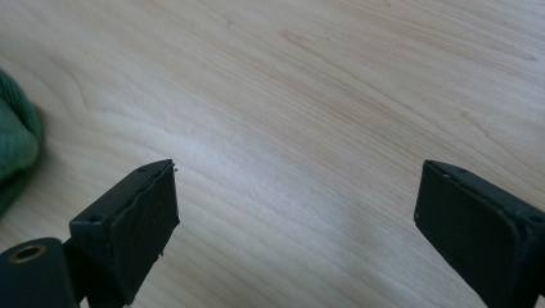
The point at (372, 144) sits 15 centimetres from the camera.
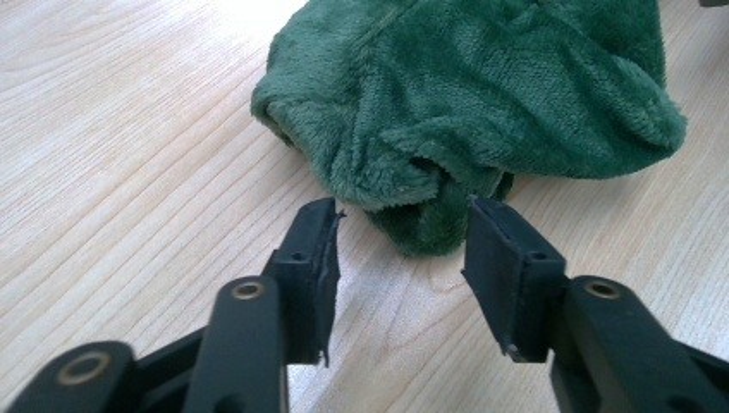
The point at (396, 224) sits 13 centimetres from the camera.
